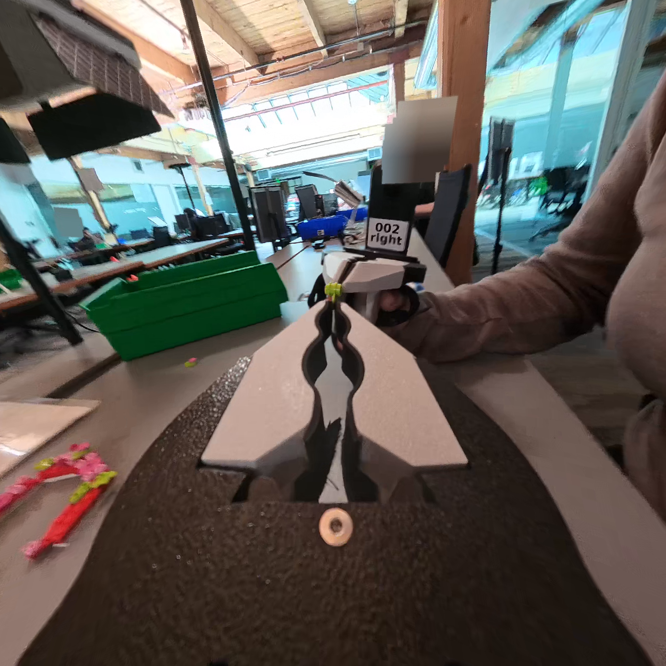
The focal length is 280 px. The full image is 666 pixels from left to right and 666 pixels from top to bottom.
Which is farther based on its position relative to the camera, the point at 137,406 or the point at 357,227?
the point at 357,227

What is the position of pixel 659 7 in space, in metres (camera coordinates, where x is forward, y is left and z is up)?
(3.130, -3.662, 3.646)

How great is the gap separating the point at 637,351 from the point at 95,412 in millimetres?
520

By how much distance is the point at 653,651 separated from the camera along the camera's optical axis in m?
0.113

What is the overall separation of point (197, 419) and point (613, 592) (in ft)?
0.658

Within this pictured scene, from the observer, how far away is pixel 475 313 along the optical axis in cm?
29.7

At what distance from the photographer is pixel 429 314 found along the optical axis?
290 millimetres

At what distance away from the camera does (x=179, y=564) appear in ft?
0.148

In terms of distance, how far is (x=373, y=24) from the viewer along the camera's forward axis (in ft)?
15.214

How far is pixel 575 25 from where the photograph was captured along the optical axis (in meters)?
3.723

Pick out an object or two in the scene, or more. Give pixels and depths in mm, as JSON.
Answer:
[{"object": "grey table", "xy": [151, 382], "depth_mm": 375}, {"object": "green bin", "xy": [187, 299], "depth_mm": 439}]

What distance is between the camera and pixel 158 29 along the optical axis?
13.040 ft

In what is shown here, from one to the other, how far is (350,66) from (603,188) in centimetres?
651.1

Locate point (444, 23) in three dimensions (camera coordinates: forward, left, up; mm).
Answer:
(1163, -464, 1288)

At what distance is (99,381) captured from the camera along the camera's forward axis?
1.315 ft

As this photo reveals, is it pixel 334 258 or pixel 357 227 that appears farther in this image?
pixel 357 227

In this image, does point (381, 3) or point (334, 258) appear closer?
point (334, 258)

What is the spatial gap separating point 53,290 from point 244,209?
105.1cm
